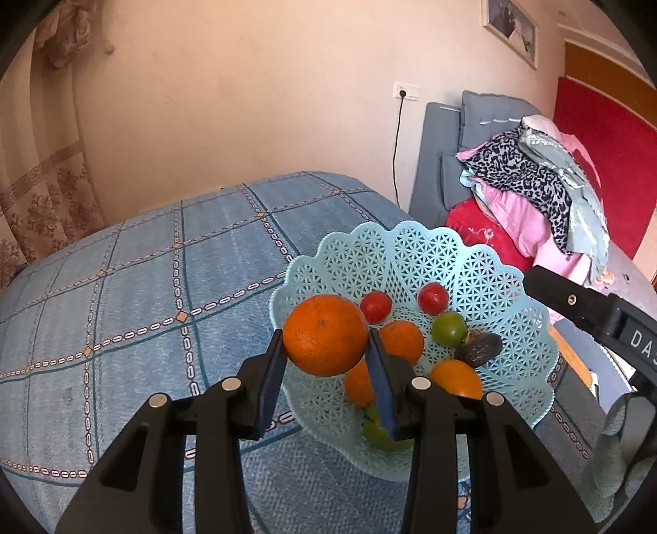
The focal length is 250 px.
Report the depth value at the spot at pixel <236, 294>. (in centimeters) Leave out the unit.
23.6

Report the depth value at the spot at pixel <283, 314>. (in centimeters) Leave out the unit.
16.3

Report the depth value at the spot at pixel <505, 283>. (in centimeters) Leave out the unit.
18.7

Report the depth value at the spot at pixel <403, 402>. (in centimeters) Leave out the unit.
7.0

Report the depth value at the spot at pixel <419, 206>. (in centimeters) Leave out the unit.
150.9

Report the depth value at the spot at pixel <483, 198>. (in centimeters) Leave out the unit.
109.9

